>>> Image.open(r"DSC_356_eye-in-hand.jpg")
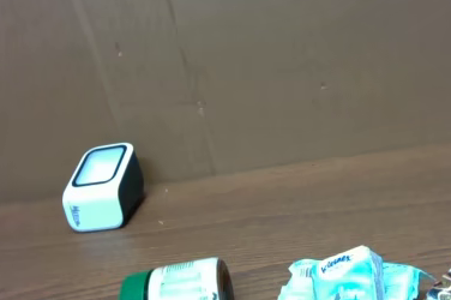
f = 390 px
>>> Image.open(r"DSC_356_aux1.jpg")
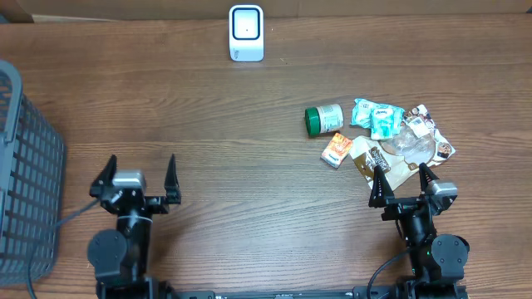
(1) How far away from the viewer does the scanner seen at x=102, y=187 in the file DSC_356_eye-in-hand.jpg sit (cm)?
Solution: 54.3
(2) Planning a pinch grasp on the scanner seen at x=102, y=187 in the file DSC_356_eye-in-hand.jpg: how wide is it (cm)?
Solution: 11.5
